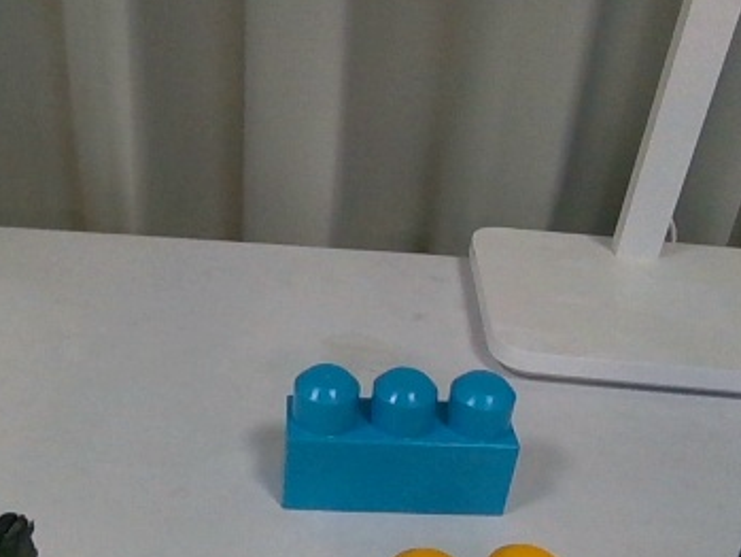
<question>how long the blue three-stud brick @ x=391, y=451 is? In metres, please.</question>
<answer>0.097 metres.</answer>
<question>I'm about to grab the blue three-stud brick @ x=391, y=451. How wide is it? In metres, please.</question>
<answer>0.064 metres.</answer>
